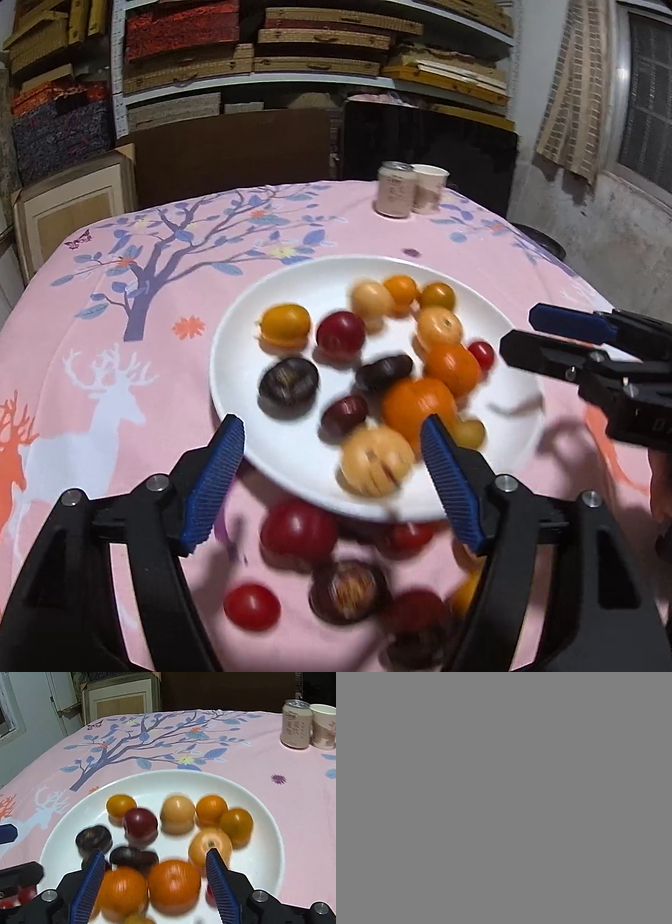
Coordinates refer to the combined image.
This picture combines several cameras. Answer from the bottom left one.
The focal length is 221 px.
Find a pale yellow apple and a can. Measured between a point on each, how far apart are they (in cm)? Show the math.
Pale yellow apple: pixel (177, 812), depth ≈ 23.4 cm
Can: pixel (294, 729), depth ≈ 35.2 cm
Difference in the image plane ≈ 28.5 cm
Depth difference = 35.2 - 23.4 = 11.8 cm
Total distance = √(difference in the image plane² + depth difference²) = √(28.5² + 11.8²) = 30.8 cm
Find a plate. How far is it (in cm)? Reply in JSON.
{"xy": [262, 839], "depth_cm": 20.6}
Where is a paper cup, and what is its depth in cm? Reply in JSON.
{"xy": [325, 725], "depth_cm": 32.2}
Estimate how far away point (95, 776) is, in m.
0.411
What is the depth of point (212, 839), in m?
0.198
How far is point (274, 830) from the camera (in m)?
0.197
